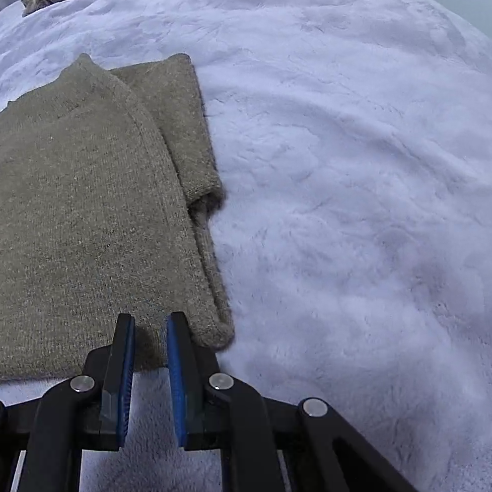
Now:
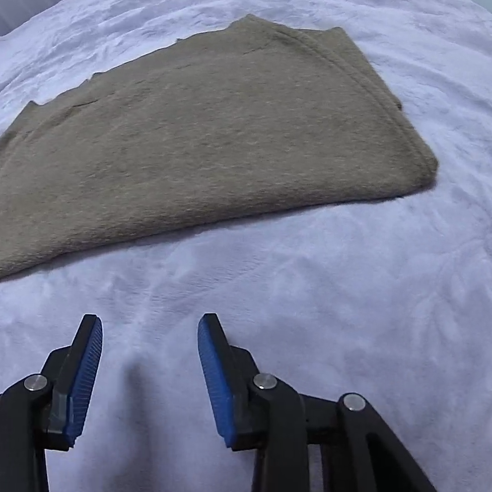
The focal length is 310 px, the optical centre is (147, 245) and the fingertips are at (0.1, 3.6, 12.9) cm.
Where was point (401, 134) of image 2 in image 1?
[179, 269]
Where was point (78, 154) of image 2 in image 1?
out of view
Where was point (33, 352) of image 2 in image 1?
out of view
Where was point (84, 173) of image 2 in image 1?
out of view
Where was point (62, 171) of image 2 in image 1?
out of view
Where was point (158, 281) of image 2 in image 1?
out of view
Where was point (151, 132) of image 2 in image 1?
out of view
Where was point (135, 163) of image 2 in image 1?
out of view
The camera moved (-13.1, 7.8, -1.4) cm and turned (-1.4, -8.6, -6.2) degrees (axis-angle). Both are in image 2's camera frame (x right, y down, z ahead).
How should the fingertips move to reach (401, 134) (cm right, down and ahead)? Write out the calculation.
In image 1: (179, 269)
Lens distortion: too large to triangulate
Estimated depth: about 13.7 cm
Right of the camera: about 16.1 cm
Down from the camera: about -7.0 cm
From the fingertips = (right, down, depth) - fingertips = (16.1, -7.0, 13.7) - (0.1, 3.6, 12.9) = (16.0, -10.6, 0.8) cm
Between the fingers? no
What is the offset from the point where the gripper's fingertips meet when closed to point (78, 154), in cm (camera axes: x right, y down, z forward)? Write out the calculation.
In image 1: out of view, so can't triangulate
Estimated depth: about 25.2 cm
Right of the camera: about -5.9 cm
Down from the camera: about -7.8 cm
From the fingertips = (right, down, depth) - fingertips = (-5.9, -7.8, 25.2) - (0.1, 3.6, 12.9) = (-6.0, -11.4, 12.3) cm
Between the fingers? no
